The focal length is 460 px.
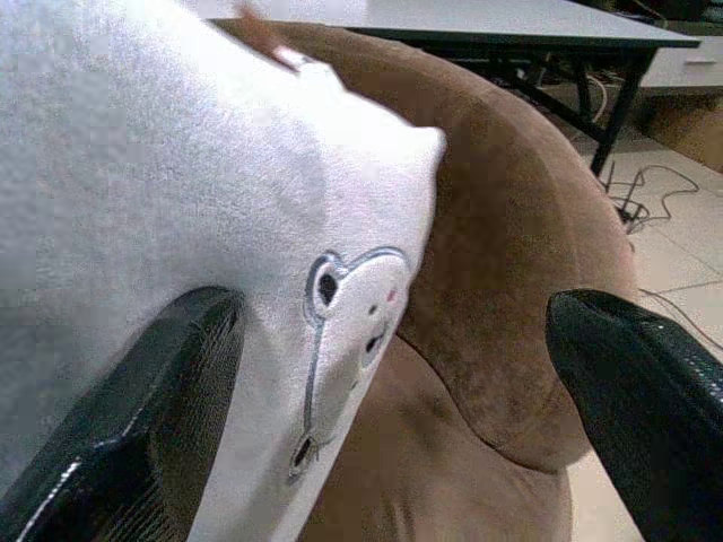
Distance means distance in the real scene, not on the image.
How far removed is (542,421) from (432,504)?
5.60 inches

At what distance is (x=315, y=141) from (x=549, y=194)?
0.41 metres

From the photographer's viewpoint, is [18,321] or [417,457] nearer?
[18,321]

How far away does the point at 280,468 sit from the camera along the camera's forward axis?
0.498 ft

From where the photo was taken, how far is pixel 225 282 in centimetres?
10.3

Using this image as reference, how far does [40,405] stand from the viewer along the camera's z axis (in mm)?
77

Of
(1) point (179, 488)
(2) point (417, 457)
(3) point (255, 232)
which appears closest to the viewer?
(1) point (179, 488)

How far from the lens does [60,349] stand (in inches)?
3.09

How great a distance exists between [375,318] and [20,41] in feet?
0.41

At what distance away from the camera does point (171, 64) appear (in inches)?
3.26

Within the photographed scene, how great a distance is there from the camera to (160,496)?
63 millimetres

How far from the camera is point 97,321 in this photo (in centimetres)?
8.3

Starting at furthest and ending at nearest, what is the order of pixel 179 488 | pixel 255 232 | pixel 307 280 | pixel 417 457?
1. pixel 417 457
2. pixel 307 280
3. pixel 255 232
4. pixel 179 488

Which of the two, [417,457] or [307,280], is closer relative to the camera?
[307,280]

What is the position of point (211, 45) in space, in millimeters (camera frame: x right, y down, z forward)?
(-30, -45, 91)

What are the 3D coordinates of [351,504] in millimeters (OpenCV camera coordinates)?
(-9, 232, 452)

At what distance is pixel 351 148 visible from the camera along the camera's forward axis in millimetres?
140

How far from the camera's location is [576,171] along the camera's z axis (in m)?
0.49

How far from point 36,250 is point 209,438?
0.04 metres

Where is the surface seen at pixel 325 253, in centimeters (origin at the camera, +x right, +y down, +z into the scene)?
(-1.0, -0.5, 13.2)

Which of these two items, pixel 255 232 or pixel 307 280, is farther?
pixel 307 280

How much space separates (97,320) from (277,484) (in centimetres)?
9.8

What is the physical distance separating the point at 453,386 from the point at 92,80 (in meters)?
0.55
